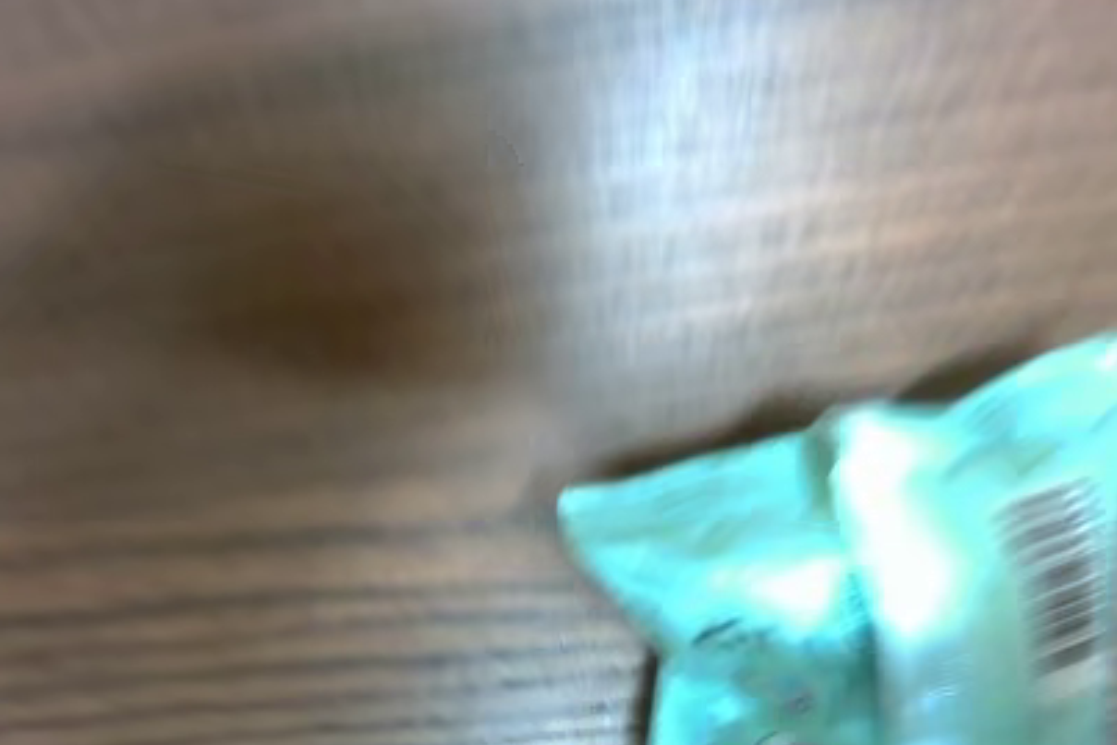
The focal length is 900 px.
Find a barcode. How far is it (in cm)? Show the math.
Location: (1054, 516)
Edge pixels: (1043, 490), (1083, 663)
Apparent size = √((1083 − 1043)² + (663 − 490)²) = 178 px
Actual size ≈ 2.4 cm
Distance from the camera = focal length × actual size ÷ apparent size = 900 × 2.4 ÷ 178 = 12.1 cm
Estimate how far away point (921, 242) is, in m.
0.14
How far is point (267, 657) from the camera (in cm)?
13.9
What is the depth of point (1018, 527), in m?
0.12
